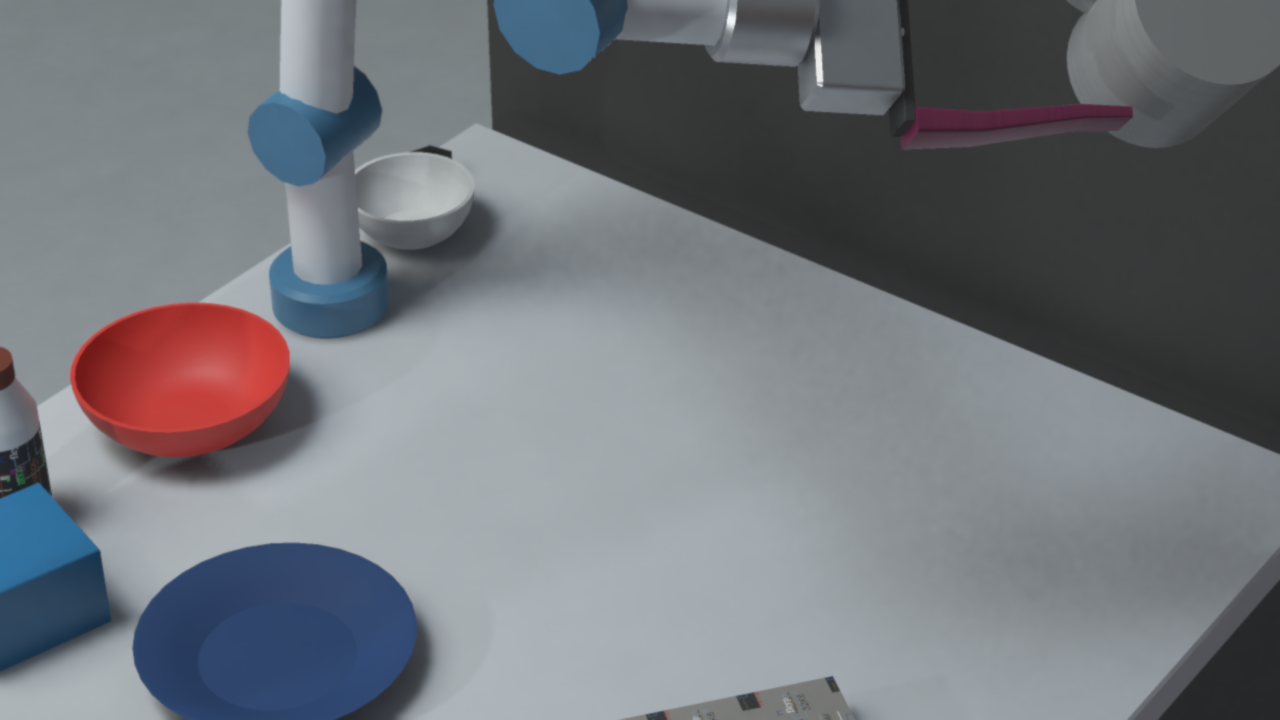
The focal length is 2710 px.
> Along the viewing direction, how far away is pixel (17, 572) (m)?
1.53
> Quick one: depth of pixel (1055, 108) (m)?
1.38
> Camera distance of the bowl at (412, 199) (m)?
1.92
